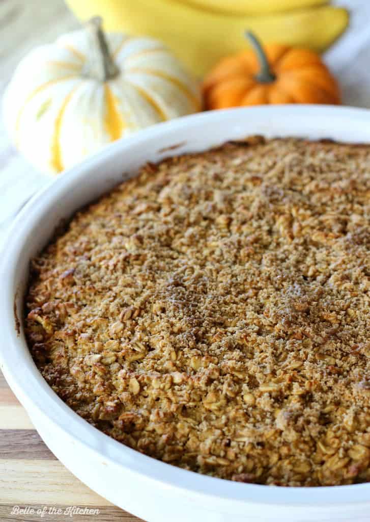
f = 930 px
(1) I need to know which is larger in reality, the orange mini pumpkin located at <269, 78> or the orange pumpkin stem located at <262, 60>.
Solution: The orange mini pumpkin.
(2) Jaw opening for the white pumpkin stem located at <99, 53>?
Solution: 1.1cm.
